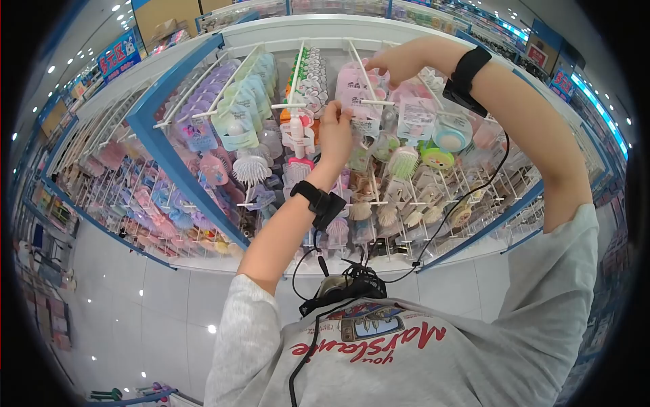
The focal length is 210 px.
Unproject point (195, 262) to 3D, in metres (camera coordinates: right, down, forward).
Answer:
(-0.979, 0.498, 1.299)

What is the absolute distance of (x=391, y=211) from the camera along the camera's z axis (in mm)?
663

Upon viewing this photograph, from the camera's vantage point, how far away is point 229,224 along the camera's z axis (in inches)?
22.22

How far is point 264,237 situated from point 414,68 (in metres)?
0.32

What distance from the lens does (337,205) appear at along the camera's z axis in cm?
36.2

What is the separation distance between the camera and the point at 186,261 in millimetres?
1296

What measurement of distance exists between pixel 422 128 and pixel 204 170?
0.47 metres

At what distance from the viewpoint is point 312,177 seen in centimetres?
31.7

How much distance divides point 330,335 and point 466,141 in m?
0.42

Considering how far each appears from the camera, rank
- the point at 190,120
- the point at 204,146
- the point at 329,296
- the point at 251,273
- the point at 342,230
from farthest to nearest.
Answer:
the point at 342,230, the point at 329,296, the point at 204,146, the point at 190,120, the point at 251,273

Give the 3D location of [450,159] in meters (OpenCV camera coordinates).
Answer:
(0.280, -0.084, 0.399)

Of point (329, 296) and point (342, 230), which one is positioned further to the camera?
point (342, 230)

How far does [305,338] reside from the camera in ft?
0.76

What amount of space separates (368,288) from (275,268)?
337 millimetres

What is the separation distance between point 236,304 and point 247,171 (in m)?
0.28

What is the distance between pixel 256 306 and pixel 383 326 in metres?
0.17

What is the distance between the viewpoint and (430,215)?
0.70 meters

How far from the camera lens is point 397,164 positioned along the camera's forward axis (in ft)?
1.47

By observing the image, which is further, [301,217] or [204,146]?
[204,146]

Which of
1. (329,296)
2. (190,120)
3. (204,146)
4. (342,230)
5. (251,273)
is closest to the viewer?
(251,273)

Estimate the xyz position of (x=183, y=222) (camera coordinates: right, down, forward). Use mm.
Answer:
(-546, 99, 661)

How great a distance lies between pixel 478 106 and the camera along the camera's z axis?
7.45 inches

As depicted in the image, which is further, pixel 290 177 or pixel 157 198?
pixel 157 198
